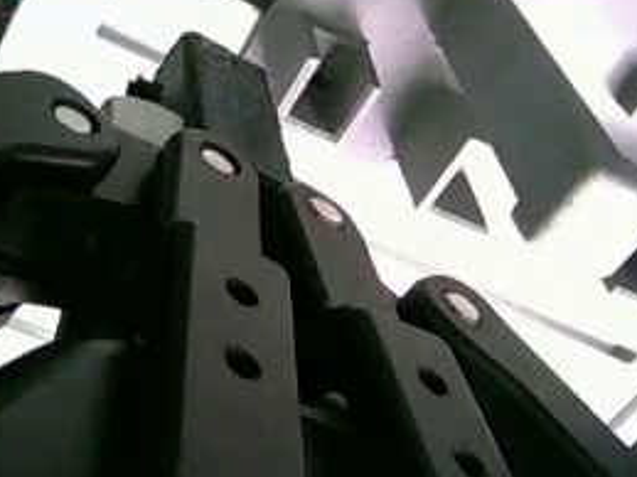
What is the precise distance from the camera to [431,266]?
1.526 feet

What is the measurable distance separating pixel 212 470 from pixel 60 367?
0.065 ft

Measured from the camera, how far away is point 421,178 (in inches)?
15.41

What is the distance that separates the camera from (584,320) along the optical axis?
19.46 inches

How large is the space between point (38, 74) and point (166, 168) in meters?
0.021

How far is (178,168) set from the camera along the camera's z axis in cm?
11.6

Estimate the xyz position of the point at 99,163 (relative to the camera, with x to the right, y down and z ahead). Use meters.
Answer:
(-0.026, -0.009, 0.113)

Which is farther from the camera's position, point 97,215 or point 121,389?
point 97,215

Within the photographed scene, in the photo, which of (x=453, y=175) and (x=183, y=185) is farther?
(x=453, y=175)

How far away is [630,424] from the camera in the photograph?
21.23 inches

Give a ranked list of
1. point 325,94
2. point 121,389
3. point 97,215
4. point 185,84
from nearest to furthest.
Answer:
point 121,389 → point 97,215 → point 185,84 → point 325,94

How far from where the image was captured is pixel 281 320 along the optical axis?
0.098 m

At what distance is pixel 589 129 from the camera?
28.8cm

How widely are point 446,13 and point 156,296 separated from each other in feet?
1.007

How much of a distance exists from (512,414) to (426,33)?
28.9 centimetres

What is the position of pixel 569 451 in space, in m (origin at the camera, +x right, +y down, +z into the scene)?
(0.026, 0.023, 0.113)

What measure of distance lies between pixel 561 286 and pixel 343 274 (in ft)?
1.231

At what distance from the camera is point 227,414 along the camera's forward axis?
3.18 inches

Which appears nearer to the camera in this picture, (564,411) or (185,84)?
(564,411)

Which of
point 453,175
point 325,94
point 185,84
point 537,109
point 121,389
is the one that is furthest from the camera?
point 453,175

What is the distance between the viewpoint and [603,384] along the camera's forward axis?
1.713 ft

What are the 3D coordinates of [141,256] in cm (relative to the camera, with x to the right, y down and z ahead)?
(-2.0, 0.2, 11.0)

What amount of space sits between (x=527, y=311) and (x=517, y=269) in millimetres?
26
